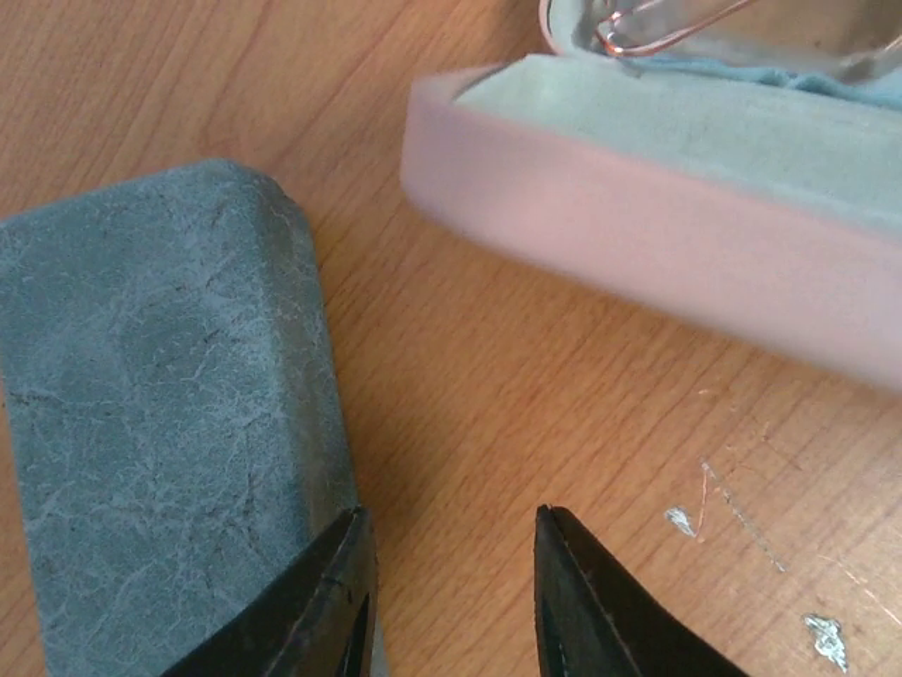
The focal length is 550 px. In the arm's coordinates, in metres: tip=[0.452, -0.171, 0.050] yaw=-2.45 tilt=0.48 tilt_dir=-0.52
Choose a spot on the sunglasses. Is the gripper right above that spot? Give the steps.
Sunglasses: pixel (663, 31)
Spot straight below the gripper: (483, 489)
Offset right in the image ≈ 0.042 m
Offset up in the image ≈ 0.104 m
Image right, in the arm's axes = (cos(yaw), sin(yaw)) = (cos(-2.45), sin(-2.45)) = (-0.770, -0.638)
Image up, in the arm's axes = (-sin(yaw), cos(yaw)) = (0.638, -0.770)
Move = offset right · image right + offset up · image up = 0.042 · (-0.770, -0.638) + 0.104 · (0.638, -0.770) = (0.034, -0.107) m
New position = tip + move = (0.452, -0.171) + (0.034, -0.107) = (0.486, -0.278) m
Length of the move = √(0.034² + (-0.107)²) = 0.112 m
Lined up (within 0.02 m)? 0.112 ≥ 0.02, so no
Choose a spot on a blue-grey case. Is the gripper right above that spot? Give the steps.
Blue-grey case: pixel (155, 423)
Spot straight below the gripper: (483, 489)
Offset right in the image ≈ -0.062 m
Offset up in the image ≈ 0.019 m
Image right, in the arm's axes = (cos(yaw), sin(yaw)) = (cos(-2.45), sin(-2.45)) = (-0.770, -0.638)
Image up, in the arm's axes = (-sin(yaw), cos(yaw)) = (0.638, -0.770)
Move = offset right · image right + offset up · image up = -0.062 · (-0.770, -0.638) + 0.019 · (0.638, -0.770) = (0.060, 0.025) m
New position = tip + move = (0.452, -0.171) + (0.060, 0.025) = (0.512, -0.146) m
Length of the move = √(0.060² + 0.025²) = 0.065 m
Lined up (within 0.02 m)? 0.065 ≥ 0.02, so no
